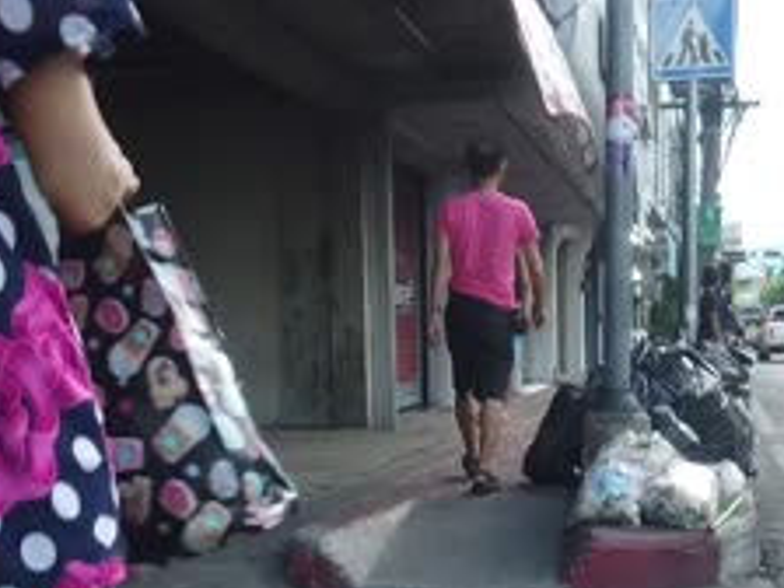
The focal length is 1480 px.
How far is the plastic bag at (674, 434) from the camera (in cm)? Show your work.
Edges: (651, 407), (699, 453)
Physical size ≈ 33.4 cm
Apparent size = √((699 − 651)² + (453 − 407)²) = 66 px
Distance = focal length × physical size / apparent size = 1480 × 33.4 / 66 = 749.0 cm
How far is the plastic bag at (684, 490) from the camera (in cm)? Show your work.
Edges: (641, 495), (719, 495)
Physical size ≈ 30.3 cm
Apparent size = 719 − 641 = 78 px
Distance = focal length × physical size / apparent size = 1480 × 30.3 / 78 = 574.9 cm
